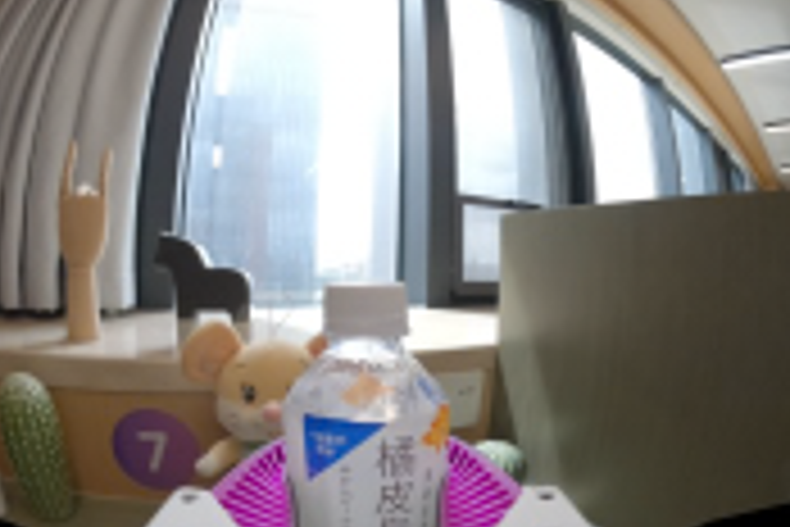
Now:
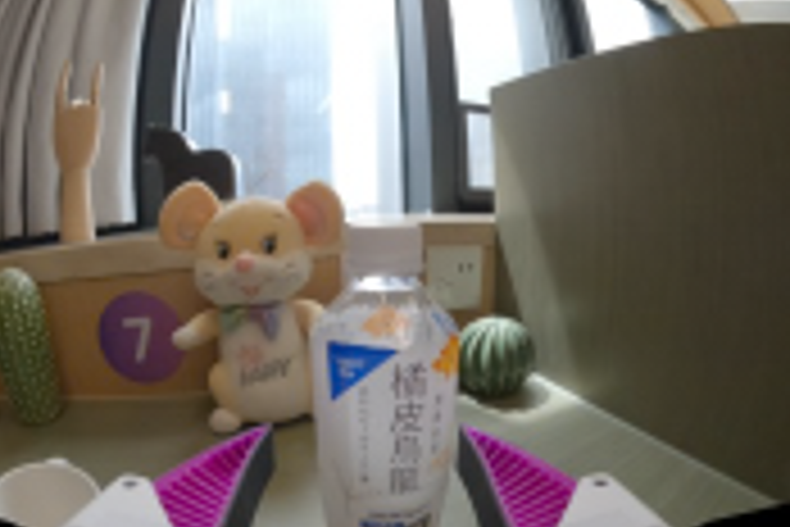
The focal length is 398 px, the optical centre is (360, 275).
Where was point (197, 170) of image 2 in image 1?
[211, 287]
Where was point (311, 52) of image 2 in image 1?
[314, 133]
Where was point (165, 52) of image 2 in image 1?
[170, 124]
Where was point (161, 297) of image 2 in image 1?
[178, 417]
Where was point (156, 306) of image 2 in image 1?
[173, 424]
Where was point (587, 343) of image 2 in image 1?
[577, 464]
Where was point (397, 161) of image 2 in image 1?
[392, 249]
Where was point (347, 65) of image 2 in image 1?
[349, 149]
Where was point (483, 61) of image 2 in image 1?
[482, 147]
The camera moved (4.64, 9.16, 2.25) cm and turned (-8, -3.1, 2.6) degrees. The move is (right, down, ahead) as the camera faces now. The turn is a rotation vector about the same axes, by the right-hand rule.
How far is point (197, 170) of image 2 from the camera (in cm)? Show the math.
Same point in image 1: (211, 287)
Lens distortion: too large to triangulate
Estimated depth ≈ 48.1 cm
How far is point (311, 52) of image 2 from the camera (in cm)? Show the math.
Same point in image 1: (314, 133)
Lens distortion: too large to triangulate
Estimated depth ≈ 103.9 cm
